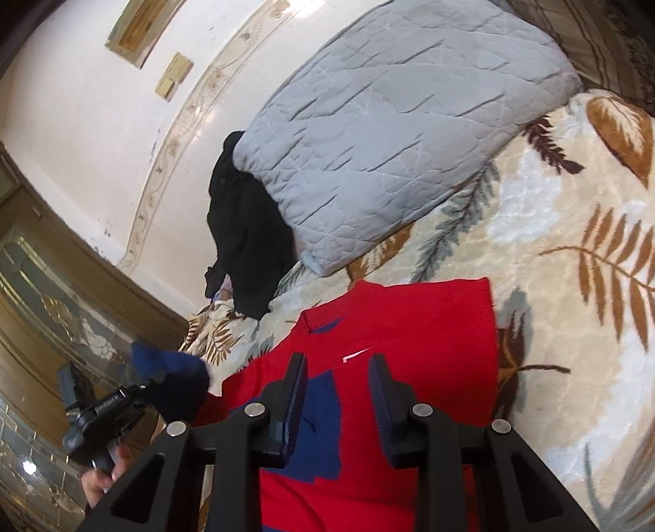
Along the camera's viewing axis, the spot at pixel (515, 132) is 0.251 m out.
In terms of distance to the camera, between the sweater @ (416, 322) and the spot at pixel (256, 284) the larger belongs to the spot at pixel (256, 284).
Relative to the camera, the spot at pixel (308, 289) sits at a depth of 0.454 m.
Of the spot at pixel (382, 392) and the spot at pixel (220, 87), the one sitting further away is the spot at pixel (220, 87).
